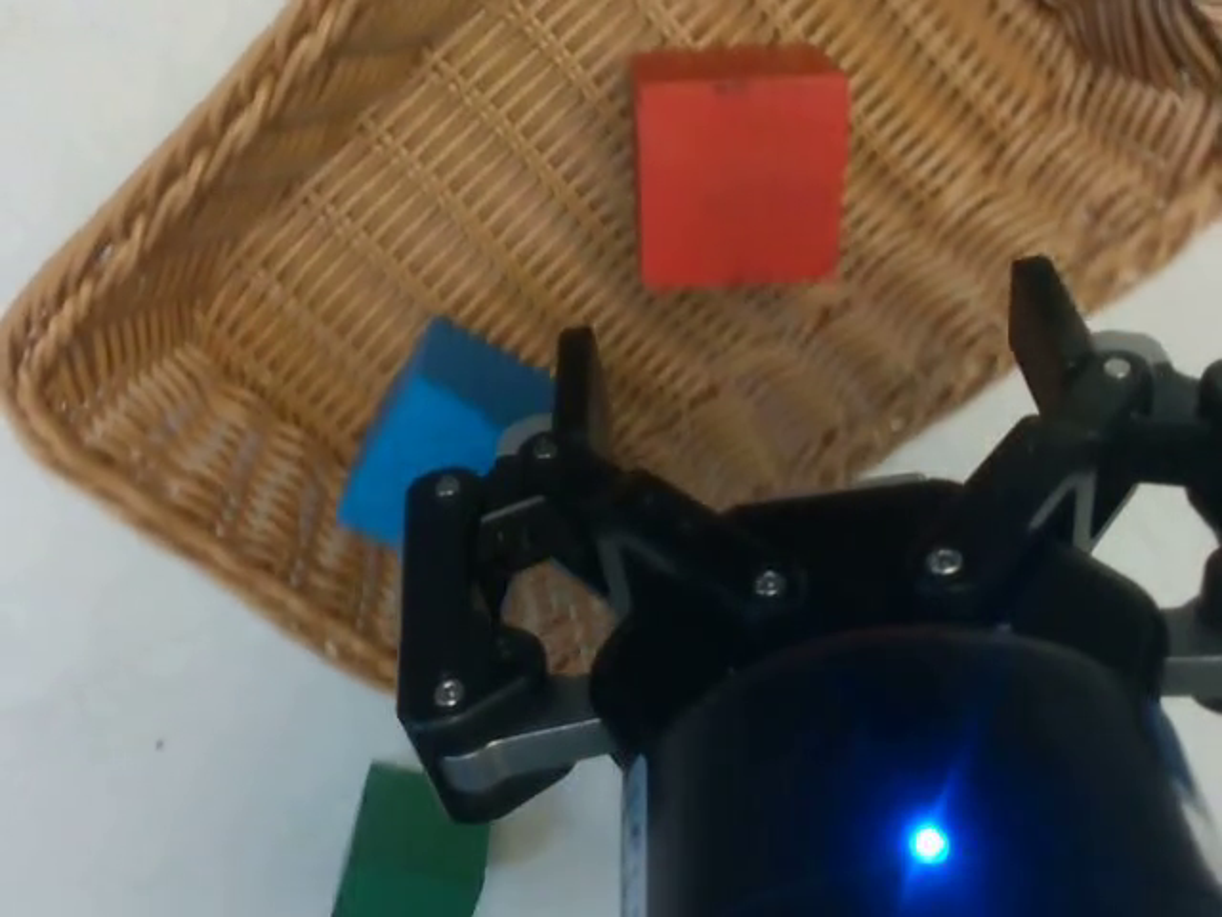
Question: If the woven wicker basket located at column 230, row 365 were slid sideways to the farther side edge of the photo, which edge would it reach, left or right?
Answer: right

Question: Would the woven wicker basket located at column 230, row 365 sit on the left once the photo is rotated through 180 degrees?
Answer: no

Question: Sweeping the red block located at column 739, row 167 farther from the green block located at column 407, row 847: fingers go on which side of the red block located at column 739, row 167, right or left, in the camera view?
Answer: left

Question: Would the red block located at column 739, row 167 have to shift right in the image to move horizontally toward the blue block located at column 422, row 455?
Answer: no

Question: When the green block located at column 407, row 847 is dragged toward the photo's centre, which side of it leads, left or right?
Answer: right

